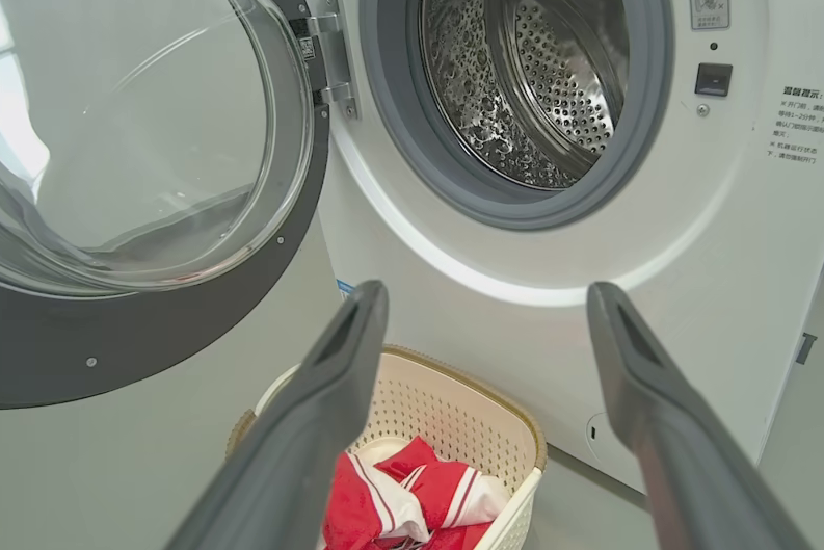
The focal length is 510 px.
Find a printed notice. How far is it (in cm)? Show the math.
Location: (802, 119)
Endpoints: (789, 163), (811, 89)
Size in pixels = √((811 − 789)² + (163 − 89)²) = 77 px
Real size ≈ 4.4 cm
Distance from the camera = focal length × real size ÷ size in pixels = 510 × 4.4 ÷ 77 = 29.1 cm
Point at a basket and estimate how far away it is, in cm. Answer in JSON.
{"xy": [437, 404], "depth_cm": 58.4}
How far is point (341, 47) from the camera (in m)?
0.52
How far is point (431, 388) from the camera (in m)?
0.58
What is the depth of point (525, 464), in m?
0.49
